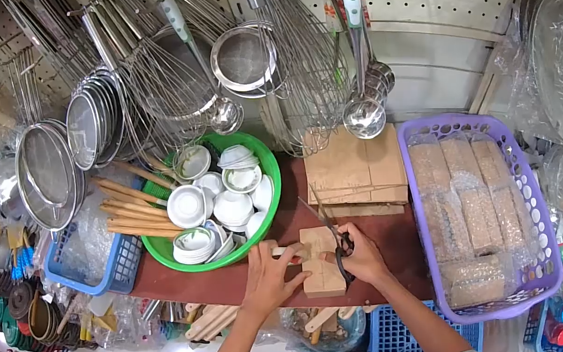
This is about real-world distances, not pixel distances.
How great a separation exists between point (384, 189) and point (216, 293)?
44.4 centimetres

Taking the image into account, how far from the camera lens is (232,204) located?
0.604m

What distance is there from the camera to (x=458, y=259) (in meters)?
0.454

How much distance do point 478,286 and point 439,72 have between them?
47.0cm

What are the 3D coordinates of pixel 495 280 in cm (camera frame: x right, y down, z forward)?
(41.4, 18.5, 41.1)

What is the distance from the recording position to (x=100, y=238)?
0.697 meters

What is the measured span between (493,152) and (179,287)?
0.848 m

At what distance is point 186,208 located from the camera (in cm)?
56.7

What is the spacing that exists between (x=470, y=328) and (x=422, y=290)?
1.710 feet

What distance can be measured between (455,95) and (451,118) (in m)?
0.060

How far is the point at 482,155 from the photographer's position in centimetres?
57.0

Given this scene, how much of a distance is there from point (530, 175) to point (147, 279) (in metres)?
0.990

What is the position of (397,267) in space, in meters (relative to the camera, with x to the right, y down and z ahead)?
(0.261, 0.199, 0.581)

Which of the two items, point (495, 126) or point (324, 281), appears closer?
point (324, 281)

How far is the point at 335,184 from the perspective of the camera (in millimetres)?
568

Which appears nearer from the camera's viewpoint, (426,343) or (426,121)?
(426,343)

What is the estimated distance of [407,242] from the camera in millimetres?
621

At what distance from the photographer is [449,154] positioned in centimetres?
58.5

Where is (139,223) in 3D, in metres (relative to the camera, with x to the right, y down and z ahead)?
(-0.307, 0.095, 0.558)

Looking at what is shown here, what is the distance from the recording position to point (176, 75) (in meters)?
0.432
